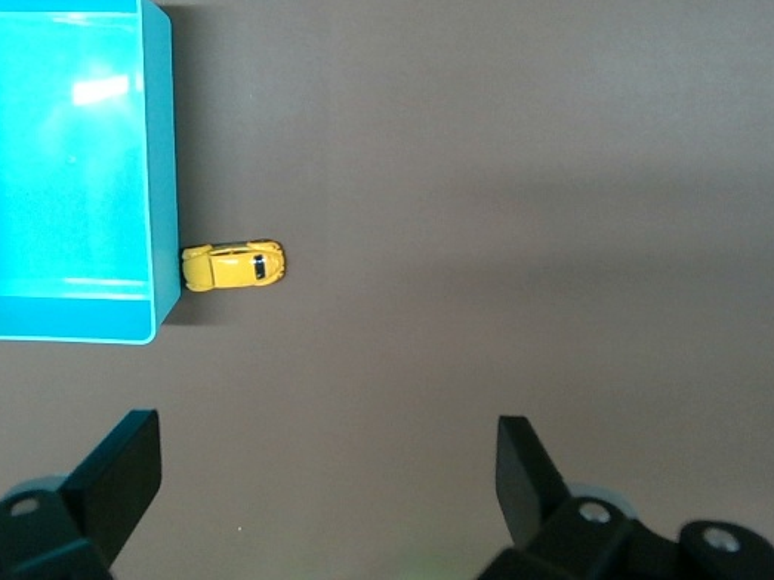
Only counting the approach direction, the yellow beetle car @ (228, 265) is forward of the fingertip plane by 42 cm.
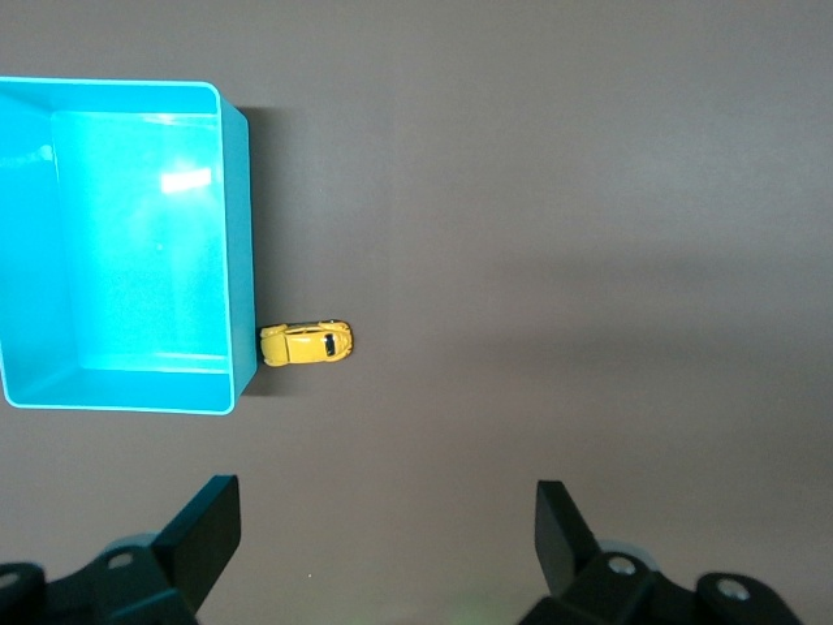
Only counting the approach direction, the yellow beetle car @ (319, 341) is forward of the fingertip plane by 41 cm.
